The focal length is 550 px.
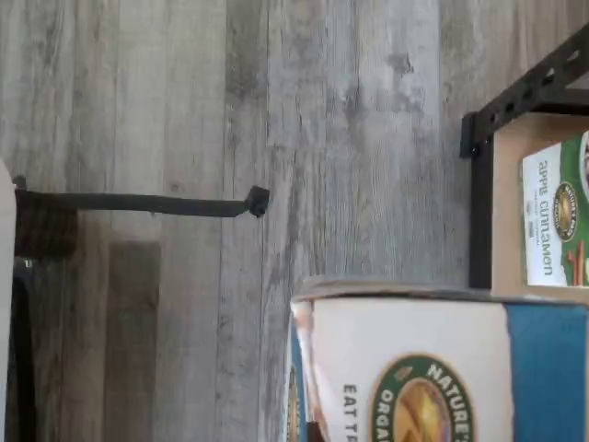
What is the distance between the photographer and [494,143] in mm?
559

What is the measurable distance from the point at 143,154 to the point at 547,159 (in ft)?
1.371

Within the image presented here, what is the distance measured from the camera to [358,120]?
0.638 meters

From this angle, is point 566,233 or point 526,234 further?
point 526,234

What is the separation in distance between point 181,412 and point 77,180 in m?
0.279

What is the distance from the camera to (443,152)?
0.638 meters

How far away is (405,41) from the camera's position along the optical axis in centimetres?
64.9

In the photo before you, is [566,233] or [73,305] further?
[73,305]

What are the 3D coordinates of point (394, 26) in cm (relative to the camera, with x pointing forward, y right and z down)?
(65.0, 10.7, -23.9)

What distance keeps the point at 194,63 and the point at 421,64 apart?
261 millimetres

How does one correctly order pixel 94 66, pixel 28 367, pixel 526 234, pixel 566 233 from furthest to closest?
1. pixel 94 66
2. pixel 28 367
3. pixel 526 234
4. pixel 566 233

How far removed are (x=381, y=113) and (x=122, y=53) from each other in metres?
0.302

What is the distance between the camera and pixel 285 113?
0.636 m

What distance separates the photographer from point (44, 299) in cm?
60.6

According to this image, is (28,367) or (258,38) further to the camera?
(258,38)

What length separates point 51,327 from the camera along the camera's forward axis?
604mm

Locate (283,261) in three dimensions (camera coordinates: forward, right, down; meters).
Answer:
(0.619, -0.021, 0.034)

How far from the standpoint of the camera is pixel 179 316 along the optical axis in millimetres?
610

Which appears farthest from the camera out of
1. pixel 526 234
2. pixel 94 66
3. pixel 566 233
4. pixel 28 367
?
pixel 94 66

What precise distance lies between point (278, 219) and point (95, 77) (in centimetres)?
26.1

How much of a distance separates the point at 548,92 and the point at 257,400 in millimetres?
414

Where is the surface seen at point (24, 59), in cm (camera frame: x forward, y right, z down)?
(62.7, -31.2, -19.3)

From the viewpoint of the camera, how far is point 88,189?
62.0 centimetres
